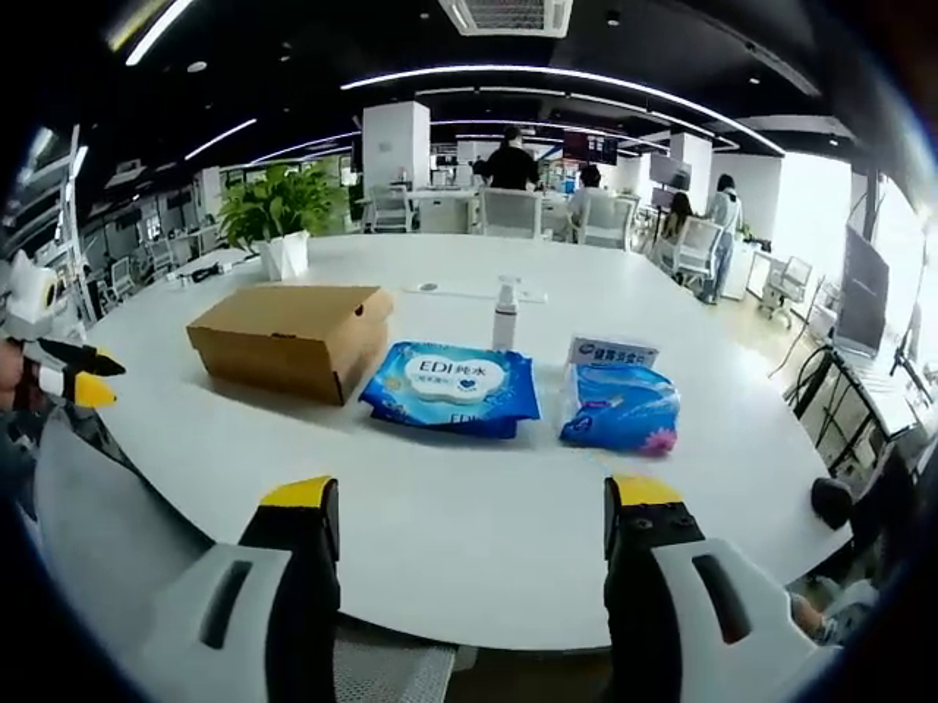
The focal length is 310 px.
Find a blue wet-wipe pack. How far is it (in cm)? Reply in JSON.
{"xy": [441, 387], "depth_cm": 32.1}
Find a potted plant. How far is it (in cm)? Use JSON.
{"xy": [271, 213], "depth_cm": 57.0}
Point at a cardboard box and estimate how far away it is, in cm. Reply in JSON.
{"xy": [301, 340], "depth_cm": 29.7}
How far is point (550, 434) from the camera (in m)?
0.316
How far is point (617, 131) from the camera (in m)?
4.833
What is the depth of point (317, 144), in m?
4.839
